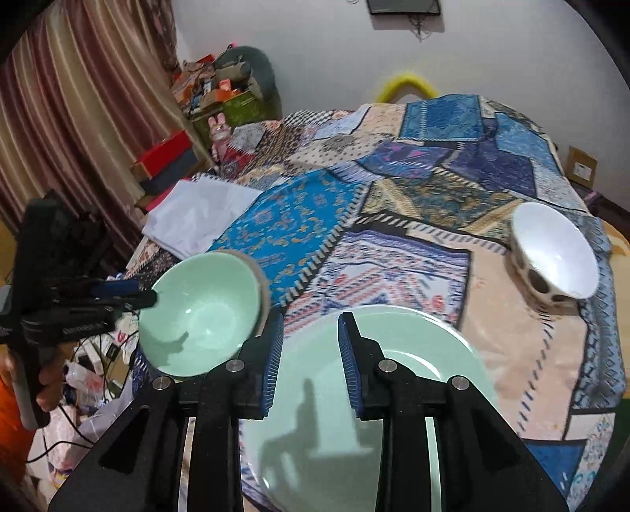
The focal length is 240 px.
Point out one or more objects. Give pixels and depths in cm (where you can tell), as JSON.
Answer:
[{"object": "pink toy", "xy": [221, 130], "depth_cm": 87.9}, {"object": "white spotted bowl", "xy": [555, 256]}, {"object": "curtain", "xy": [79, 118]}, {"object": "top plate", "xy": [348, 440], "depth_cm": 14.8}]

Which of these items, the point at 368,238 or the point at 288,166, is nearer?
the point at 368,238

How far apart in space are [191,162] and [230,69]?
2.926 ft

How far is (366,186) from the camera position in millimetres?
357

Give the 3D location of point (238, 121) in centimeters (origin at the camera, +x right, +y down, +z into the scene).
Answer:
(-44.5, -90.0, 133.0)

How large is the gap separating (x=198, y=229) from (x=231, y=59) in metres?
1.431

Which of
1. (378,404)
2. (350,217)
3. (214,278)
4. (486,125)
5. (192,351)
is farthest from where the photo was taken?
(486,125)

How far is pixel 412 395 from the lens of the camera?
6.1 cm

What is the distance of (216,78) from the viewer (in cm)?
125.7

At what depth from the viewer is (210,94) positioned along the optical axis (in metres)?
1.148

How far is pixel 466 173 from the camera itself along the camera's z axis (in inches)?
13.33

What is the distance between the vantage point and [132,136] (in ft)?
3.809

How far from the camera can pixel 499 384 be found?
13.6 centimetres

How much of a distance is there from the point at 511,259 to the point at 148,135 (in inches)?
74.88

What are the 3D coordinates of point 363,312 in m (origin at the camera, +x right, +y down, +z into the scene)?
(0.047, 0.043, 0.202)

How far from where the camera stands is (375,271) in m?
0.244

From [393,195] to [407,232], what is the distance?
80 mm

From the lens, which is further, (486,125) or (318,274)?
(486,125)
